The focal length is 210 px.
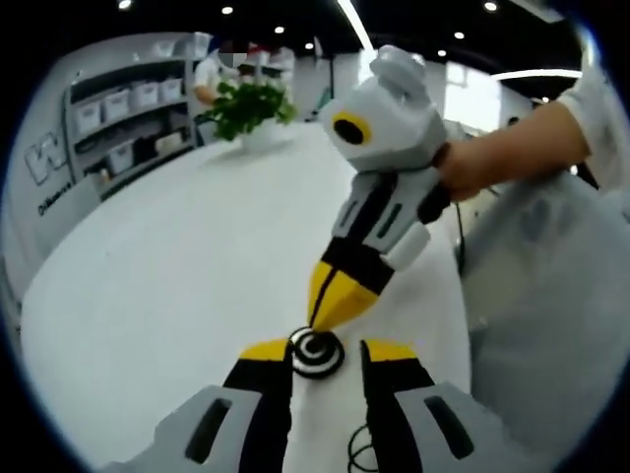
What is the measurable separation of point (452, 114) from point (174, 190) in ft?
17.44

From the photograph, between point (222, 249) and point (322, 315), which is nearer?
point (322, 315)

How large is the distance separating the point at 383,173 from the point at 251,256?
0.19m

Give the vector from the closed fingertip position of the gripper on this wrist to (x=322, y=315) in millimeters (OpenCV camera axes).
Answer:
(-3, -10, 17)

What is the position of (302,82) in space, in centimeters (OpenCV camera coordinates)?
(-44.1, -369.2, 379.0)

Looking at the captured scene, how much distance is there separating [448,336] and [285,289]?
0.578 feet

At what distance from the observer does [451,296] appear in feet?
0.66

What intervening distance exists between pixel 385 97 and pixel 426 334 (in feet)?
0.65

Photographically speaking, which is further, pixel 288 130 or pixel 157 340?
pixel 288 130

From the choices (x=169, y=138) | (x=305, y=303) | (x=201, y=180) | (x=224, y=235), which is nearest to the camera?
(x=305, y=303)

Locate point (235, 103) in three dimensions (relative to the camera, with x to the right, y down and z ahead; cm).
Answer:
(-29.1, -46.8, 55.1)

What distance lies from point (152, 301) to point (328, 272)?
0.746 feet

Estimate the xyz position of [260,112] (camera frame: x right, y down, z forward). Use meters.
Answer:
(-0.213, -0.449, 0.605)

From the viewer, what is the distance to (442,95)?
3.28 m

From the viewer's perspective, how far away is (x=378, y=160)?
136 millimetres

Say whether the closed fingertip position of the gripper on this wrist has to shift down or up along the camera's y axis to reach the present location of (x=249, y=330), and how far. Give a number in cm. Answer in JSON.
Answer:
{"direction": "down", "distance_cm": 2.4}

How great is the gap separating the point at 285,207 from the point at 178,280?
0.699 feet

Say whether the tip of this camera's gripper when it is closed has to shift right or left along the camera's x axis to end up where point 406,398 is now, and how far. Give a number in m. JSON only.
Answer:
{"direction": "right", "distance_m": 0.025}

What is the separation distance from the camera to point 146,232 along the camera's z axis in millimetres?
313

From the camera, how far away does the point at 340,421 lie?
113mm

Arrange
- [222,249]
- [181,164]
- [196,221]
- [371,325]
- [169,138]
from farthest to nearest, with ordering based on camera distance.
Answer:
1. [169,138]
2. [181,164]
3. [196,221]
4. [222,249]
5. [371,325]

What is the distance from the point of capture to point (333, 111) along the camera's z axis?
0.12 meters

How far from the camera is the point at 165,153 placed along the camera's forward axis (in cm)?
162.2

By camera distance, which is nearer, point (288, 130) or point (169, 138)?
point (288, 130)

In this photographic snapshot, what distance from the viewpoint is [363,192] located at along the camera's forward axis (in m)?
0.16

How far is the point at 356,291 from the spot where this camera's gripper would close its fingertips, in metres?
0.04

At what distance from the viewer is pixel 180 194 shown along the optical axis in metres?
0.45
